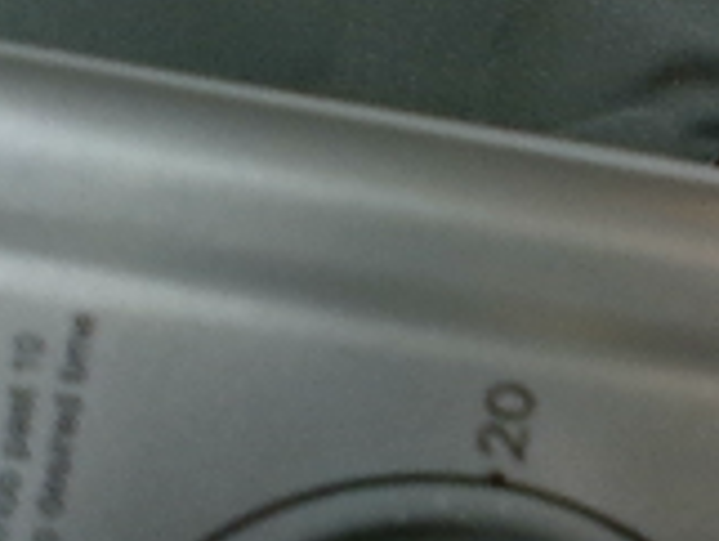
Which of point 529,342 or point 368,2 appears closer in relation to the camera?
point 529,342

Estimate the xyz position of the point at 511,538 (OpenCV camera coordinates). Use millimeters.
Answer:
(8, 15, 75)

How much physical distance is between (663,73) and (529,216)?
0.280 metres

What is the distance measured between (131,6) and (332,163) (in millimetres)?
281

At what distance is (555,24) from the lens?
339 mm

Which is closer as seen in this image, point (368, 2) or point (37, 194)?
point (37, 194)

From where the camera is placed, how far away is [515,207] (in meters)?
0.074

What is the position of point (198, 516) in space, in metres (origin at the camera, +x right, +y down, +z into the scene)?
(-0.009, 0.013, 0.074)

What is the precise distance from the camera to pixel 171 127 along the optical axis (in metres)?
0.074

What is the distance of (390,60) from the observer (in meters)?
0.345

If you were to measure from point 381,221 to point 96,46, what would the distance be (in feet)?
0.944

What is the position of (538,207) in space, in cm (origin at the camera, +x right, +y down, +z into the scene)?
(1.0, -0.3, 7.5)

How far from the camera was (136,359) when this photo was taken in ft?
0.240

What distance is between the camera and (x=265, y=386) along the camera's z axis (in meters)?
0.074

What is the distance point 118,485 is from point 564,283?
0.026 m

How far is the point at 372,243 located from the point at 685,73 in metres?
0.284

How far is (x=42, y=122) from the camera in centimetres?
7.3

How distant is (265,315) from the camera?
0.073 meters

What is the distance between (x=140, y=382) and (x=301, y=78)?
0.280 metres

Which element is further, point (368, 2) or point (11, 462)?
point (368, 2)

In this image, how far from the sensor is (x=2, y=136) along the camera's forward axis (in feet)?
0.239
